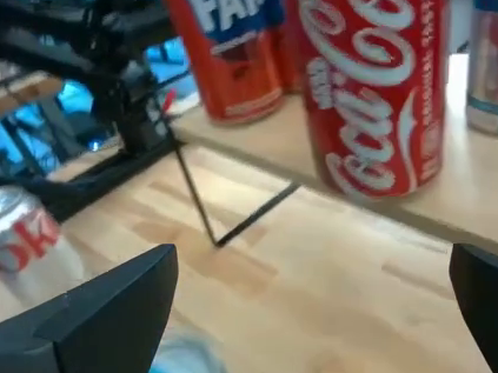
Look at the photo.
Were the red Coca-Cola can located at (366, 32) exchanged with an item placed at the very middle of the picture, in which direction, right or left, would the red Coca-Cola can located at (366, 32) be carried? Left.
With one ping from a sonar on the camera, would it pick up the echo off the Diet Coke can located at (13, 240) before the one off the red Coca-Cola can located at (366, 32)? No.
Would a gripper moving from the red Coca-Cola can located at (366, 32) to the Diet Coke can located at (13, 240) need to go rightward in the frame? No.
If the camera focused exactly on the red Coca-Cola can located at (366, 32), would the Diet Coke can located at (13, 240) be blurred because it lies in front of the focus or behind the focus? Behind the focus.
